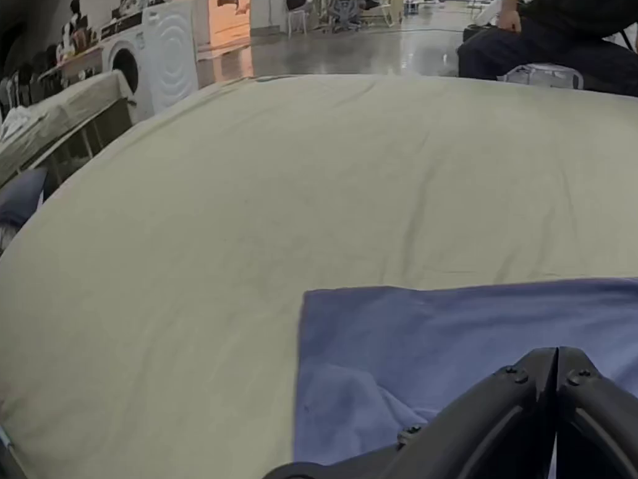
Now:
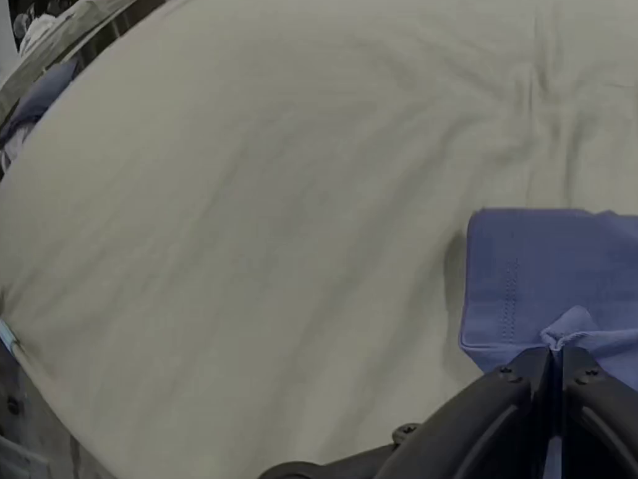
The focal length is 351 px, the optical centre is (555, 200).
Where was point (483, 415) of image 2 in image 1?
on the gripper
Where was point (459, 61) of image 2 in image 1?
[313, 261]
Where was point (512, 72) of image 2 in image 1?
[356, 272]
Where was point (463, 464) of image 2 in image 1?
on the gripper
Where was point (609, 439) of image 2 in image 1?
on the gripper
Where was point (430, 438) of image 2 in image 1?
on the gripper
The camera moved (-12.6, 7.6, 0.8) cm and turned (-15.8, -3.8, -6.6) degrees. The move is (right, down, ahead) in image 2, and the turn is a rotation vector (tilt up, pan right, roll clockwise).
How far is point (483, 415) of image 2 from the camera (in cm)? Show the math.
Match in image 1: it moves with the camera, so can't triangulate
Depth ≈ 6.8 cm
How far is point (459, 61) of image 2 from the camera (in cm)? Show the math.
Match in image 1: (313, 261)
Lens distortion: too large to triangulate
Depth ≈ 28.9 cm
